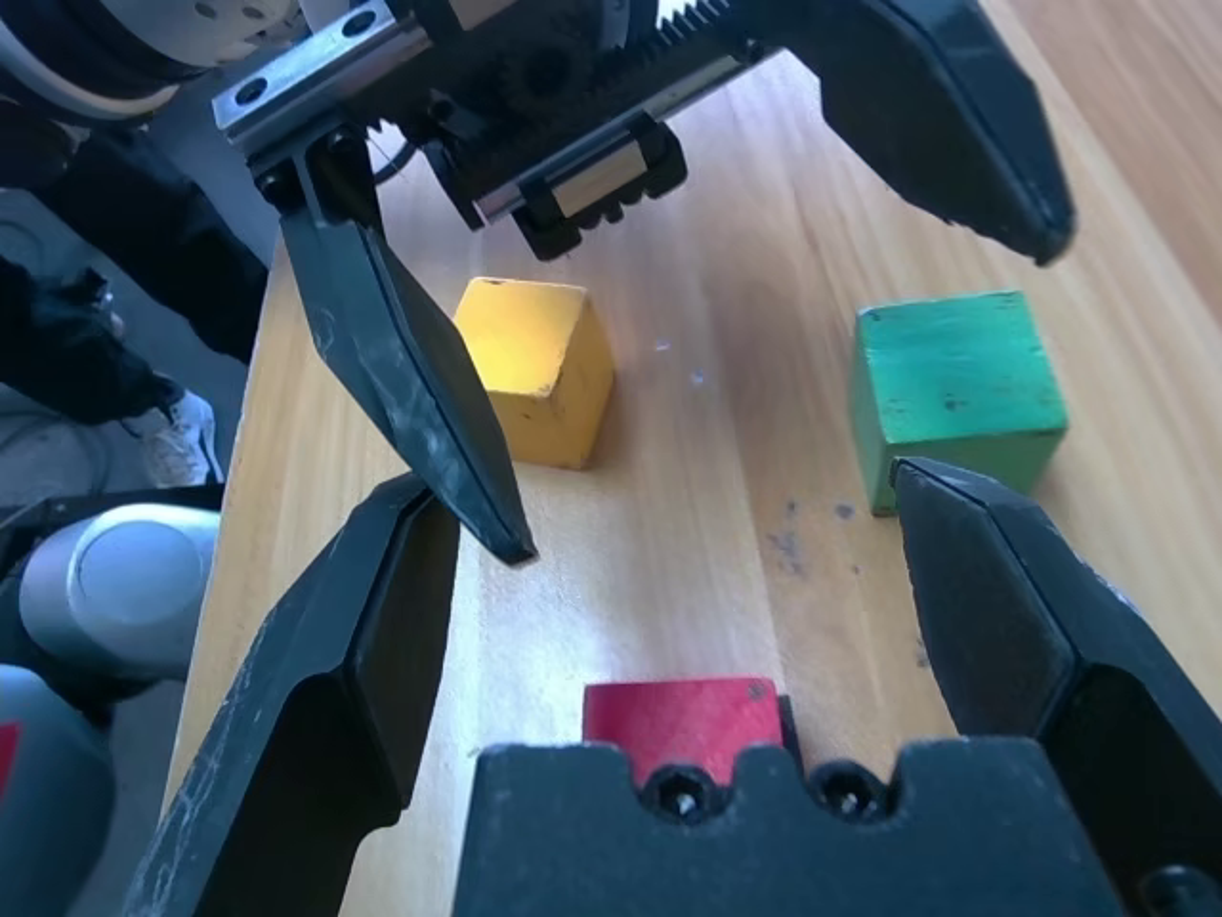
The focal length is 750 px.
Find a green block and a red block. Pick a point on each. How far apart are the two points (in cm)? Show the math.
Green block: pixel (951, 373), depth ~ 18.1 cm
Red block: pixel (701, 721), depth ~ 15.3 cm
Offset in the image plane ~ 9.9 cm
Depth offset = 18.1 - 15.3 = 2.8 cm
Total distance = sqrt(offset in the image plane**2 + depth offset**2) = sqrt(9.9**2 + 2.8**2) = 10.3 cm
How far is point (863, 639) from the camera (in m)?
0.194
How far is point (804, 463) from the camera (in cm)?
22.4
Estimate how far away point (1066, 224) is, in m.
0.103
